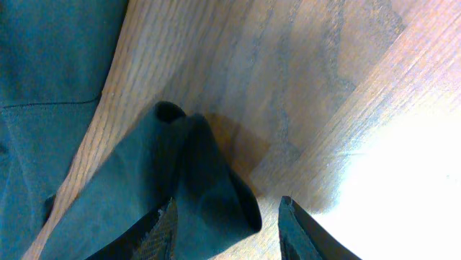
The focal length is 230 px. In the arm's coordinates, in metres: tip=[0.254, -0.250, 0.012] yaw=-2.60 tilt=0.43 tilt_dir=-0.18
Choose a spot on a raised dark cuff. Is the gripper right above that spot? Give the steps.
Raised dark cuff: at (205, 180)
Going straight down, the gripper lands at: (238, 199)
Offset right in the image: about -0.016 m
Offset up in the image: about 0.008 m
Image right, in the arm's axes = (cos(yaw), sin(yaw)) = (cos(-2.60), sin(-2.60)) = (-0.857, -0.516)
Image up, in the arm's axes = (-sin(yaw), cos(yaw)) = (0.516, -0.857)
Move = offset right * image right + offset up * image up = -0.016 * (-0.857, -0.516) + 0.008 * (0.516, -0.857) = (0.018, 0.001) m
Target = tip + move = (0.254, -0.250) + (0.018, 0.001) = (0.272, -0.249) m
Length of the move = sqrt(0.018^2 + 0.001^2) = 0.018 m
Lined up (within 0.02 m)? 0.018 < 0.02, so yes
